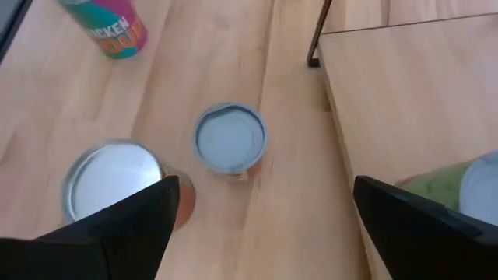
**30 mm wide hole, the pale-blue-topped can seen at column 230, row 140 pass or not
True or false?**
false

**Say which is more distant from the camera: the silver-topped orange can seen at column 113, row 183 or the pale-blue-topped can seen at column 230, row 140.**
the pale-blue-topped can

